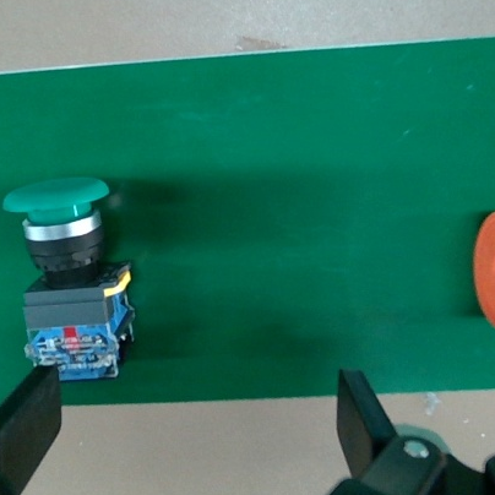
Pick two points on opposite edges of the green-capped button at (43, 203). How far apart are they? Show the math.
Real size ≈ 3.8 cm
Endpoints: (4, 210), (108, 192)
Size in pixels = √((108 - 4)² + (210 - 192)²) = 106 px
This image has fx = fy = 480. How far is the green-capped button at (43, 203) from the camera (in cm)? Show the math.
Distance from the camera = focal length × real size / size in pixels = 480 × 3.8 / 106 = 17.2 cm
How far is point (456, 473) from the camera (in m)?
0.102
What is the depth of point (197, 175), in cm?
19.1
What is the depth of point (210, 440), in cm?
30.2
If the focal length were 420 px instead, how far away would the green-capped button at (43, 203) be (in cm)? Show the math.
Distance from the camera = focal length × real size / size in pixels = 420 × 3.8 / 106 = 15.1 cm
